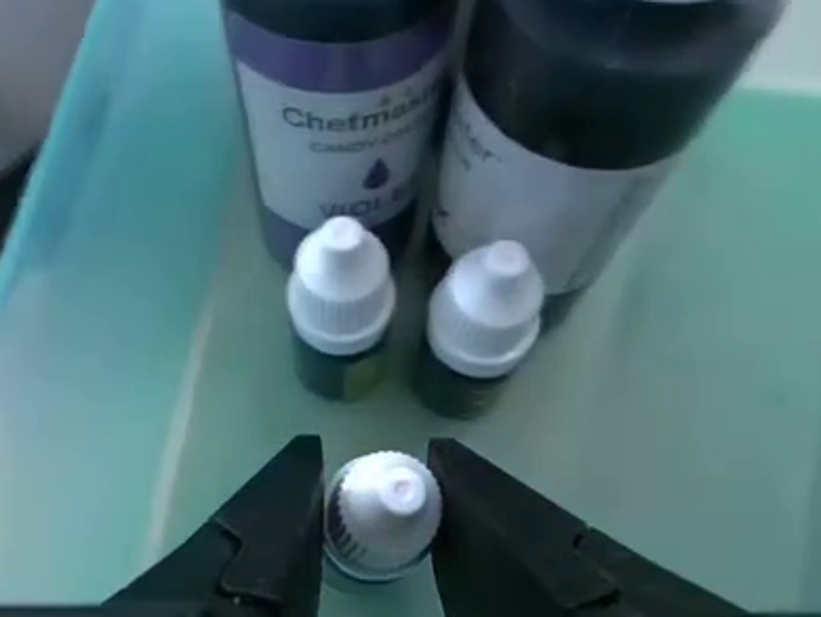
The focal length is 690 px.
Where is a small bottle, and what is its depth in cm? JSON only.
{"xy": [342, 285], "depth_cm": 9.8}
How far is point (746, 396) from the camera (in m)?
0.14
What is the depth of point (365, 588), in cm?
12.6
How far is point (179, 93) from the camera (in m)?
0.17
